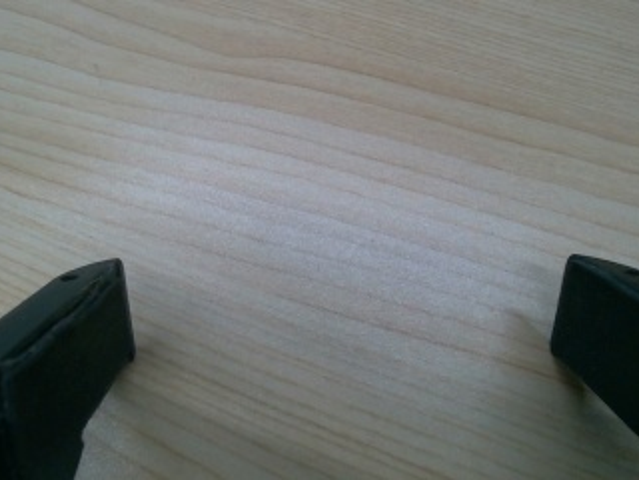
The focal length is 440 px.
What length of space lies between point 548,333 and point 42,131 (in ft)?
0.477

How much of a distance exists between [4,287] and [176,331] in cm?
4.4

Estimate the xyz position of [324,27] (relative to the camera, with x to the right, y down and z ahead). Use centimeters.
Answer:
(0.2, -7.2, 14.6)

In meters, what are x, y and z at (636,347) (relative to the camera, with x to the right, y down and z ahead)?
(0.049, 0.017, 0.069)

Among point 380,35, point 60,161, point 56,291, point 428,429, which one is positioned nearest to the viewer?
point 56,291

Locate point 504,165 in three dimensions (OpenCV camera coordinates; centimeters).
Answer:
(5.1, -2.1, 12.3)

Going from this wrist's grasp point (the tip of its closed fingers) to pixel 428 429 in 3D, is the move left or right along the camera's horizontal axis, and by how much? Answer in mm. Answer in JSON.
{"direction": "right", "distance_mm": 18}

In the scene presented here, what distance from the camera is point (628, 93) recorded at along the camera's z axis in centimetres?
13.6

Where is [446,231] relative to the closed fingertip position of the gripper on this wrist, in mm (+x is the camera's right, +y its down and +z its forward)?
(28, -9, 0)

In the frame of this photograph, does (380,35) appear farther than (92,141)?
Yes

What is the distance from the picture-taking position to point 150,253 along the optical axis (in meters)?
0.107

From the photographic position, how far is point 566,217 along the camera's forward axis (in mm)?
116

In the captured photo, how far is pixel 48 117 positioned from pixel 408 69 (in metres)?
0.111

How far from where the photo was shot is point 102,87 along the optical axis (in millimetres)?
131

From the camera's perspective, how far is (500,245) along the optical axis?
11.1 cm

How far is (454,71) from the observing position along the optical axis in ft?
0.455

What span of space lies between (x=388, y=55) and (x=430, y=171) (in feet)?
0.151

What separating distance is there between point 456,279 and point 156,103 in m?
0.099

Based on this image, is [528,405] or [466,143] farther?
[466,143]

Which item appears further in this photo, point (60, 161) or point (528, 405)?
point (60, 161)

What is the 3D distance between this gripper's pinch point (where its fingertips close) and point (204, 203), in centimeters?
3.9

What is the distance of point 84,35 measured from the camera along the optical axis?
0.142 m

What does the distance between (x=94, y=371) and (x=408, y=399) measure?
62 mm

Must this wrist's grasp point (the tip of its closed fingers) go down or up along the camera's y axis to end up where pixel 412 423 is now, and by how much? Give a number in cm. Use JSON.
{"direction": "down", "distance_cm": 3.2}

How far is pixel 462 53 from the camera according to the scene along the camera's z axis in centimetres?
14.2

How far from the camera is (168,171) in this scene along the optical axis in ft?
0.388

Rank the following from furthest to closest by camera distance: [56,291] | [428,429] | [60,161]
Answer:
[60,161]
[428,429]
[56,291]
